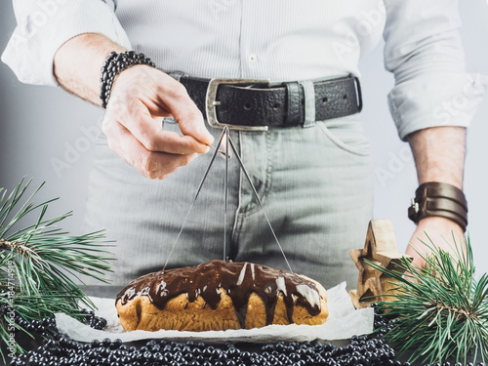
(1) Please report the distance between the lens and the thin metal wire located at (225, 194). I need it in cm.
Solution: Around 91.0 cm.
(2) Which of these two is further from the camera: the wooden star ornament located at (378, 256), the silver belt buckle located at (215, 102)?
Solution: The silver belt buckle.
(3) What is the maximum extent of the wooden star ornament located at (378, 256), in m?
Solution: Around 0.097 m.
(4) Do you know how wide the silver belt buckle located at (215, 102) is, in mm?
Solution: Around 66 mm.
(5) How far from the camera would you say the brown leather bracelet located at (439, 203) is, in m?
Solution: Around 1.139 m.
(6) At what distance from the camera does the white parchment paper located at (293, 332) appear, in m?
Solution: Around 0.828 m.
